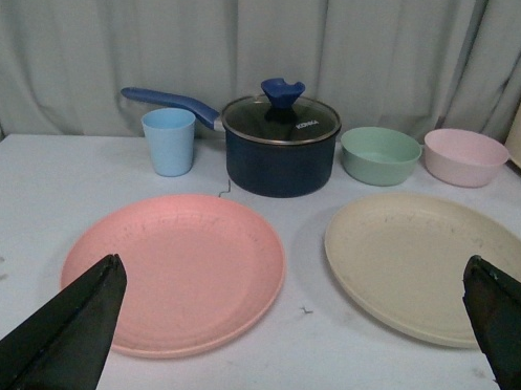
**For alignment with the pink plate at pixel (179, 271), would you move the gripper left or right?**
Should be left.

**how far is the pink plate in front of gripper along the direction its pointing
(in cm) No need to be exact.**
26 cm.

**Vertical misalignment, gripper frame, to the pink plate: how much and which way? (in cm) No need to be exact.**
The pink plate is 25 cm down.

